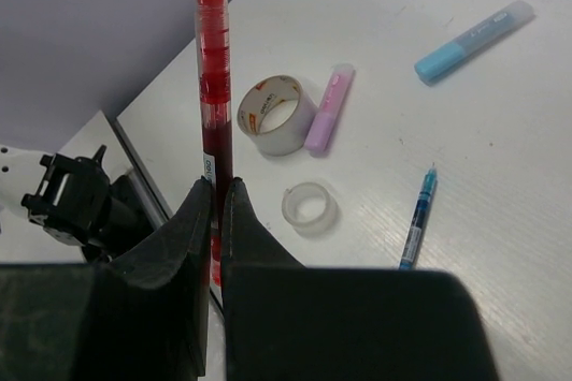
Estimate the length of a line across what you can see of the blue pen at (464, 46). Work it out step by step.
Real size ≈ 12.6 cm
Opposite edges: (419, 76), (530, 5)
Apparent size = sqrt((530 - 419)^2 + (76 - 5)^2) = 132 px
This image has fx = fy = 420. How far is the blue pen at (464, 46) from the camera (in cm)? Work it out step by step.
Distance from the camera = focal length * real size / apparent size = 420 * 12.6 / 132 = 40.1 cm
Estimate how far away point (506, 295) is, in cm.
30.2
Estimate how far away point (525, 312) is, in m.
0.290
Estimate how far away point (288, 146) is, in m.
0.471
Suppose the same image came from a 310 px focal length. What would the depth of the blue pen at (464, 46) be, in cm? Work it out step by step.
Distance from the camera = focal length * real size / apparent size = 310 * 12.6 / 132 = 29.6 cm
